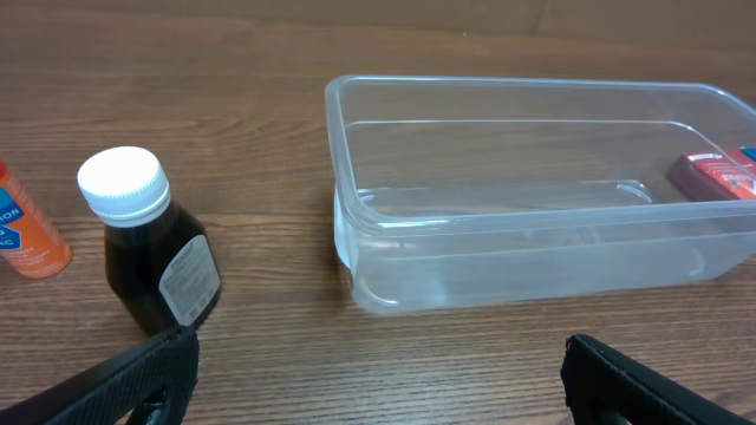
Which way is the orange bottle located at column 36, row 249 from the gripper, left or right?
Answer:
left
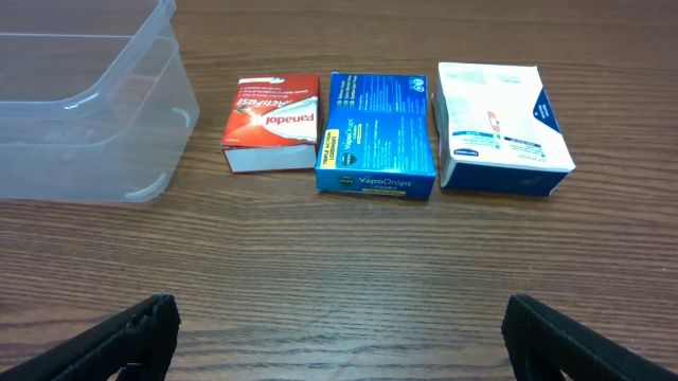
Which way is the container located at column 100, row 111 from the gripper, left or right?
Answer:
left
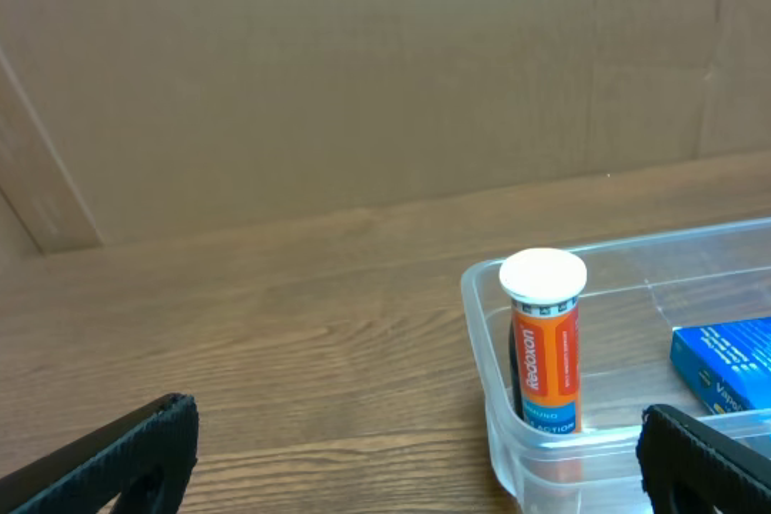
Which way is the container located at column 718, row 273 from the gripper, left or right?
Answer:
right
